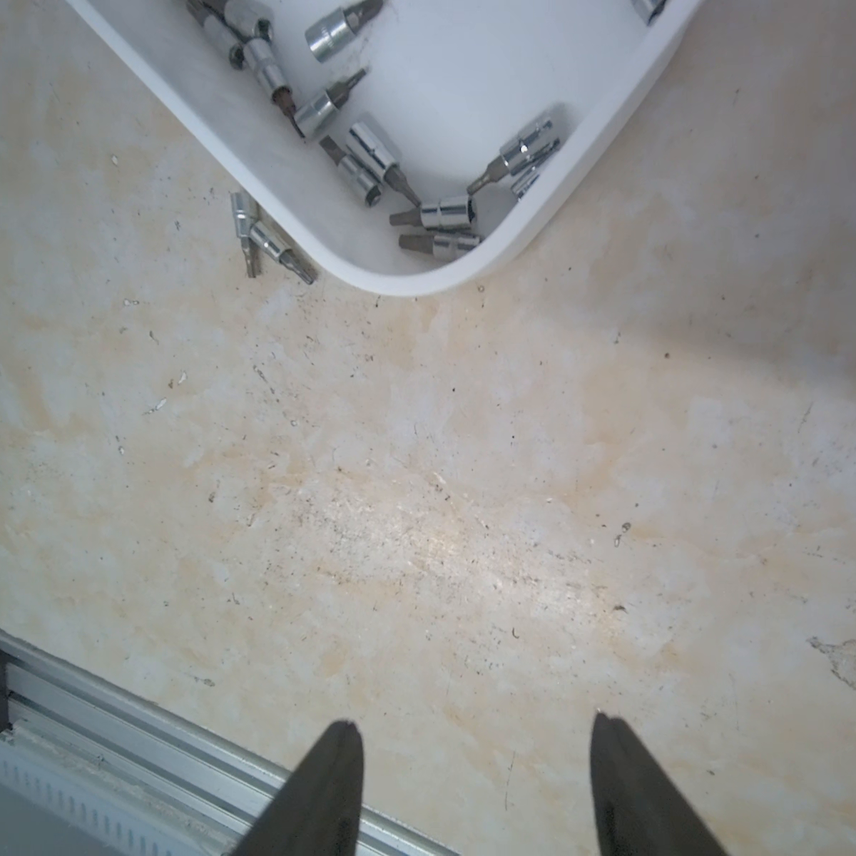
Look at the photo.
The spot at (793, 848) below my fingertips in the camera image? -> Yes.
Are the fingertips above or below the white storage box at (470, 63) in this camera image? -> Below.
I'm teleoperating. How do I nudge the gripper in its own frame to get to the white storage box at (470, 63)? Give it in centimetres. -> Left: 0.5cm, up: 13.1cm, forward: 17.1cm.
